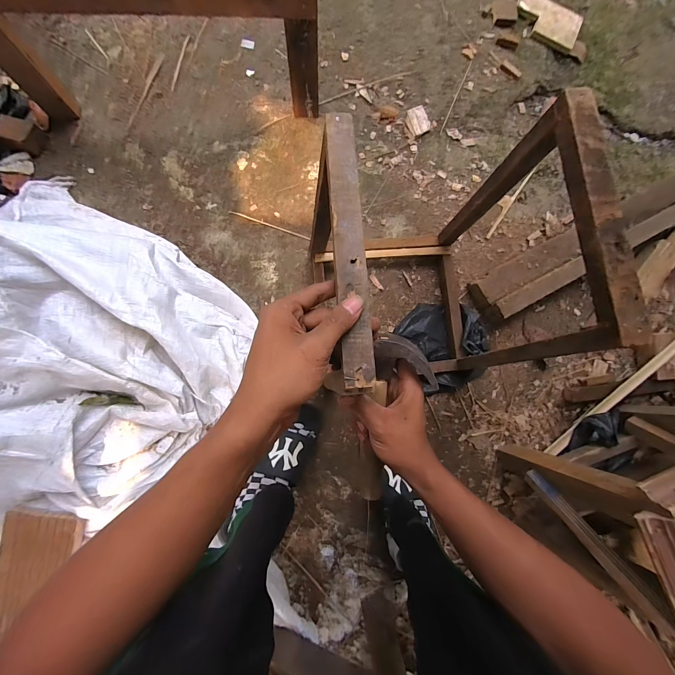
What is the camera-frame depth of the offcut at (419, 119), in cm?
70.6
